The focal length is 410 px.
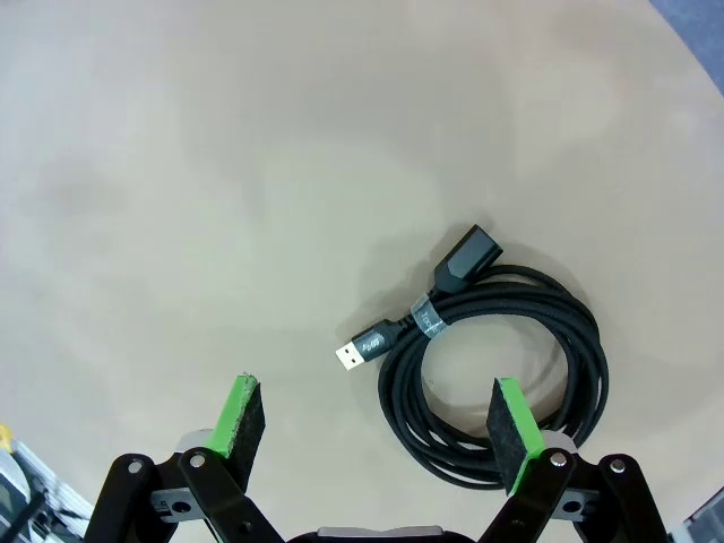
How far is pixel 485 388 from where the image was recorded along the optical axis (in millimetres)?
215

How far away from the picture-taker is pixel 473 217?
0.606 ft

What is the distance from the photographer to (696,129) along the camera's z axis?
15.3 cm

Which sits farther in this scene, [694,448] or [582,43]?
[694,448]

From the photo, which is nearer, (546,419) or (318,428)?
(546,419)

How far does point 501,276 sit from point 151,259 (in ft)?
0.618

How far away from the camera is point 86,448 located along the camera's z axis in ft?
0.938

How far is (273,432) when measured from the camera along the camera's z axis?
0.243 meters

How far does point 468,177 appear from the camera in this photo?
0.587 ft

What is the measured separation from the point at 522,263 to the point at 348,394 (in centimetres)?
11.7

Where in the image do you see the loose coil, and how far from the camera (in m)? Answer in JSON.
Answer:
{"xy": [583, 341], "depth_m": 0.178}

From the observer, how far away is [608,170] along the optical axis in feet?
0.553

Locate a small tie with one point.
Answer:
(427, 318)

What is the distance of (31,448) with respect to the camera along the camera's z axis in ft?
1.021

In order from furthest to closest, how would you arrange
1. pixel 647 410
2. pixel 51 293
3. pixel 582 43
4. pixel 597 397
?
pixel 51 293
pixel 647 410
pixel 597 397
pixel 582 43

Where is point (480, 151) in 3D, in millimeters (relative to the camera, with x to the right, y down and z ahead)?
(52, -59, 174)

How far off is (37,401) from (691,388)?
1.692ft

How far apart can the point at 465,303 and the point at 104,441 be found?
0.304 meters

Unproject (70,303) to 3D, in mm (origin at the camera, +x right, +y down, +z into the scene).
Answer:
(-200, 15, 232)
